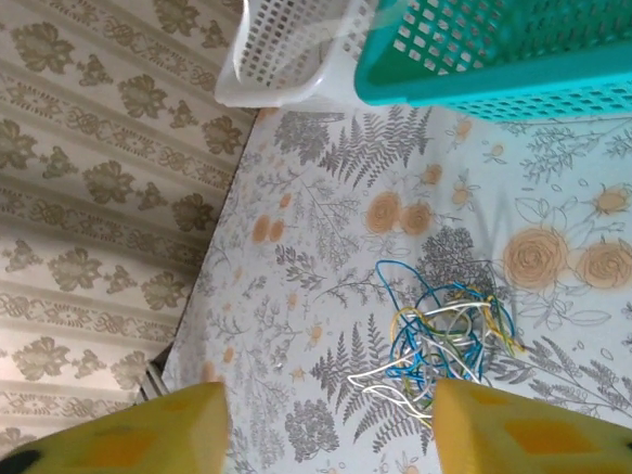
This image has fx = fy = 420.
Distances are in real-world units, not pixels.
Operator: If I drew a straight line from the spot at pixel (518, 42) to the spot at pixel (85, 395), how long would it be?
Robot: ~75.2 centimeters
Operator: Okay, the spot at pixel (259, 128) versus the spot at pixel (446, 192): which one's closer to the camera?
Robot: The spot at pixel (446, 192)
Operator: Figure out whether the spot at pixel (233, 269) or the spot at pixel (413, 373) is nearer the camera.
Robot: The spot at pixel (413, 373)
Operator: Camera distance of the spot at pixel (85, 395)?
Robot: ~67.7 centimeters
